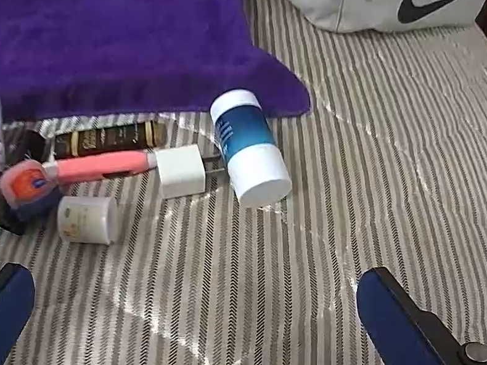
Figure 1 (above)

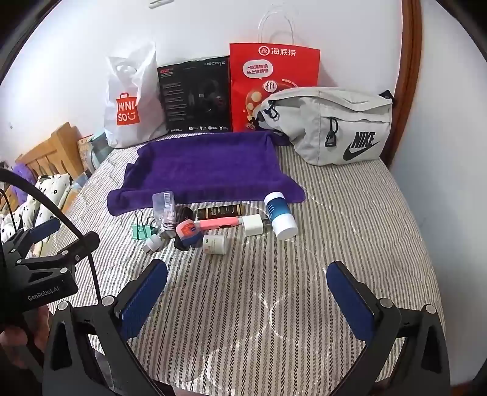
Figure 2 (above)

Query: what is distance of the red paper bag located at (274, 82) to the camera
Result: 39 centimetres
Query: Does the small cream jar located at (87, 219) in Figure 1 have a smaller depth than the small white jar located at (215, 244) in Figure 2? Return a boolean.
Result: true
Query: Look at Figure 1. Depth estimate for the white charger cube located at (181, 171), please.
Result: 23 centimetres
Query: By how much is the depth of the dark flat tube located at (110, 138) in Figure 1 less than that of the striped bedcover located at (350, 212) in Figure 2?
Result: 6 centimetres
